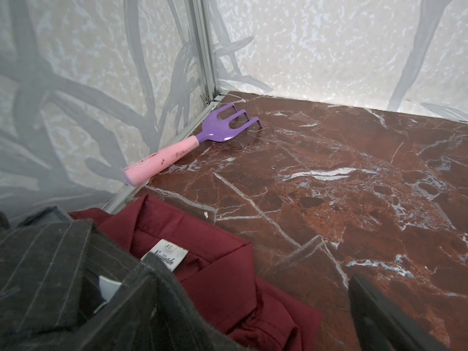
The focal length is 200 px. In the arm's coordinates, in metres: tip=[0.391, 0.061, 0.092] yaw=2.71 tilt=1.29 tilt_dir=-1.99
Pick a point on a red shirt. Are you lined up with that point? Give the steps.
Red shirt: pixel (249, 310)
Where the gripper would land, going straight down: (253, 321)
Gap right in the picture ≈ -0.002 m
Gap up in the picture ≈ 0.007 m
Picture right, in the arm's axes = (cos(yaw), sin(yaw)) = (cos(2.71), sin(2.71)) = (-0.908, 0.418)
Picture up, in the arm's axes = (-sin(yaw), cos(yaw)) = (-0.418, -0.908)
Move = gap right × picture right + gap up × picture up = -0.002 × (-0.908, 0.418) + 0.007 × (-0.418, -0.908) = (-0.001, -0.007) m
Target = tip + move = (0.391, 0.061) + (-0.001, -0.007) = (0.390, 0.054) m
Distance to move = √((-0.001)² + (-0.007)²) = 0.007 m
Lined up (within 0.02 m)? 0.007 < 0.02, so yes
